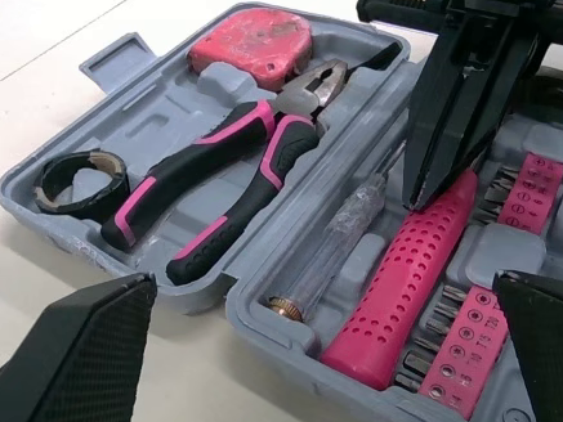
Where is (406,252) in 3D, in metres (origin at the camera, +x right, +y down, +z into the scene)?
(0.045, 0.015, 0.184)

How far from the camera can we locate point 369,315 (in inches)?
6.62

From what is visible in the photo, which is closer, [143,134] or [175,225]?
[175,225]

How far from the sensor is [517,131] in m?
0.229

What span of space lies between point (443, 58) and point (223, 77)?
12.9 cm

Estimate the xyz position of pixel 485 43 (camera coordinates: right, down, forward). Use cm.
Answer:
(7.6, -6.2, 19.2)

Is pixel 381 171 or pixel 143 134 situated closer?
pixel 381 171

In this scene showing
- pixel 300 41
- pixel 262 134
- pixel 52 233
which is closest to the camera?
pixel 52 233

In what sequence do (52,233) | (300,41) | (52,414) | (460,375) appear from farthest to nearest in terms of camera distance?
(300,41)
(52,233)
(460,375)
(52,414)

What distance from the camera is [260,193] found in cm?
21.6

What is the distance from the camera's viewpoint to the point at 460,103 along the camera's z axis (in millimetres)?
190

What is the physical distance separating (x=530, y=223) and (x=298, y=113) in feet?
0.387

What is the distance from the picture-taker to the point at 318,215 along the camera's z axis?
202 mm

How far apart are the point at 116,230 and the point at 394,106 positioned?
0.139 m

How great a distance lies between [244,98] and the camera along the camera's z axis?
0.908 feet

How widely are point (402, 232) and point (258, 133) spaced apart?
0.300 feet

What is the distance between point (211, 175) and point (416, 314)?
11.6 centimetres

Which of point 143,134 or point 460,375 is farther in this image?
point 143,134

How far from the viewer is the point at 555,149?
21.8cm

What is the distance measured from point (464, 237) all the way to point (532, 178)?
43 mm

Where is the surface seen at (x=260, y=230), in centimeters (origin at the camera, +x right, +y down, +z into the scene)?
(-0.8, 0.8, 19.9)

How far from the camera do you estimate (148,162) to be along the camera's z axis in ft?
0.805

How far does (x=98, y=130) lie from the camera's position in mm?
263
